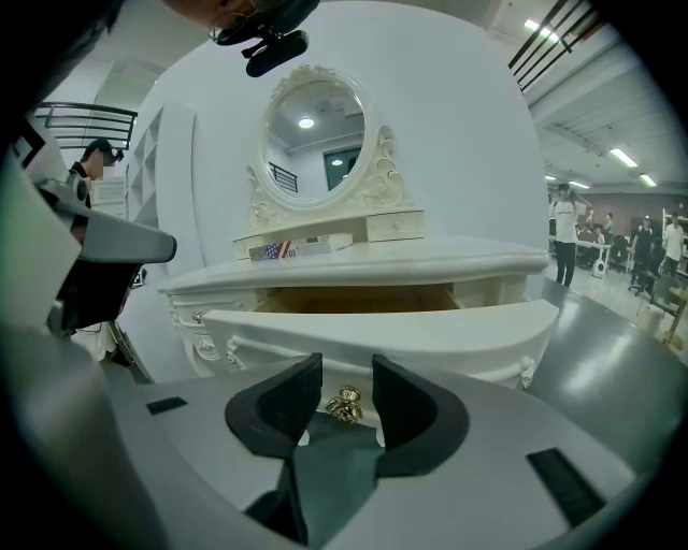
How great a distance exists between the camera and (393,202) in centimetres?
52.8

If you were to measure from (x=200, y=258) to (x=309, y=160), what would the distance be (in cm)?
88.0

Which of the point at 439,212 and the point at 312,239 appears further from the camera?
the point at 439,212

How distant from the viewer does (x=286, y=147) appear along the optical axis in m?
0.586

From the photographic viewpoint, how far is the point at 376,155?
49.1 cm

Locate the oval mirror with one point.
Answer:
[315, 125]

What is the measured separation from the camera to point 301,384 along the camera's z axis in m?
0.073

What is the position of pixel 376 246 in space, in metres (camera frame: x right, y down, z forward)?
(0.069, -0.068, 0.357)

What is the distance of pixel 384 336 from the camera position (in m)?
0.104

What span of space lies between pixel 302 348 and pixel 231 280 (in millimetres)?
235

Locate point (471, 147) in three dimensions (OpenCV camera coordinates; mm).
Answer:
(473, -489, 423)

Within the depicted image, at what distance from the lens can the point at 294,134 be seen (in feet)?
1.847

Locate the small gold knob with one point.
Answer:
[345, 404]

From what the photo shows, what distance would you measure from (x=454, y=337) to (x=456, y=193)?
0.619 m

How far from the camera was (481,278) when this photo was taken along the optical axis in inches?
6.41

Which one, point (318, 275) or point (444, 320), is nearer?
point (444, 320)

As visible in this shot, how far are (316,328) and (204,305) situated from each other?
14.96 inches

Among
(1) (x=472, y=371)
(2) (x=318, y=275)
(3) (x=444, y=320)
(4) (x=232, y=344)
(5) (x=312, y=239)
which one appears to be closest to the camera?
(1) (x=472, y=371)

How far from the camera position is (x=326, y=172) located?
23.25 inches
